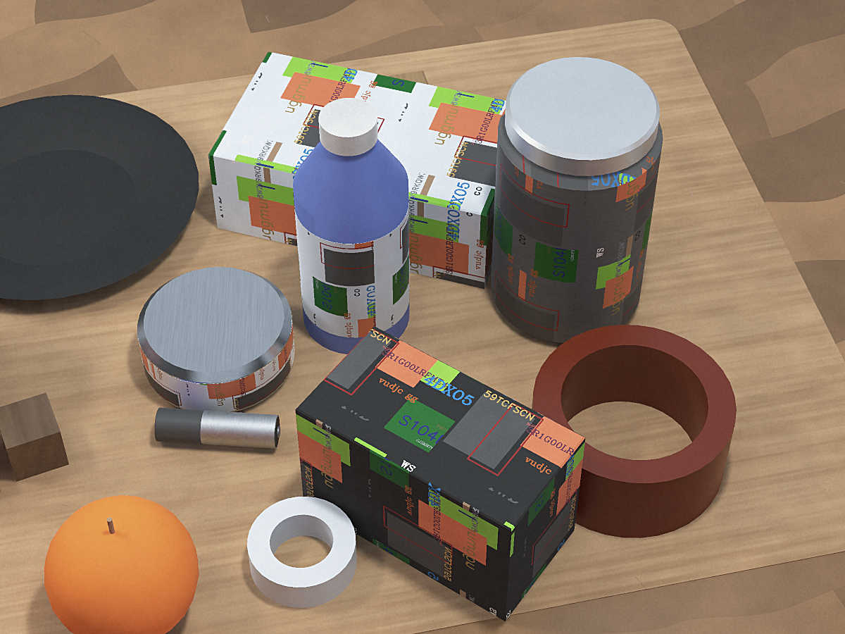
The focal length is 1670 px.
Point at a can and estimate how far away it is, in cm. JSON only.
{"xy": [216, 339], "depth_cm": 90.8}
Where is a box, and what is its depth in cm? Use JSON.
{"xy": [441, 470], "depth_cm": 79.4}
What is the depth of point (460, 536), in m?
0.803
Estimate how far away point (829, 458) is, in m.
0.899
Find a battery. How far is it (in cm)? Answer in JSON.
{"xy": [217, 427], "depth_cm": 89.1}
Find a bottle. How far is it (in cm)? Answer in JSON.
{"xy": [352, 230], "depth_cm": 87.2}
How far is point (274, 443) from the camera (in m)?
0.892
